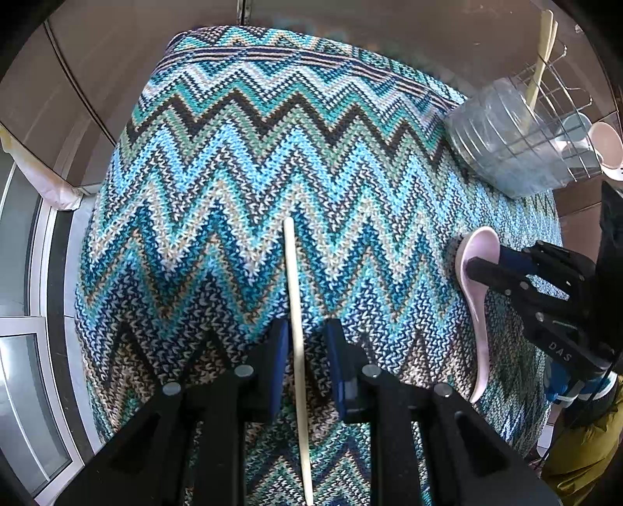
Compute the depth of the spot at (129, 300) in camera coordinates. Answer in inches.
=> 3.6 inches
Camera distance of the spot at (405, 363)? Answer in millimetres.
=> 133 millimetres
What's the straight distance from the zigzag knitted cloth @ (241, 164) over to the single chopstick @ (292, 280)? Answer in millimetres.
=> 72 millimetres
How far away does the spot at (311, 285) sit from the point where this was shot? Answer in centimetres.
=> 12.5 centimetres
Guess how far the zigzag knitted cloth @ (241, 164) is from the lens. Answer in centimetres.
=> 12.5 centimetres
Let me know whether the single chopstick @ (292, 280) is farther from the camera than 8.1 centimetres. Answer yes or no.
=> Yes
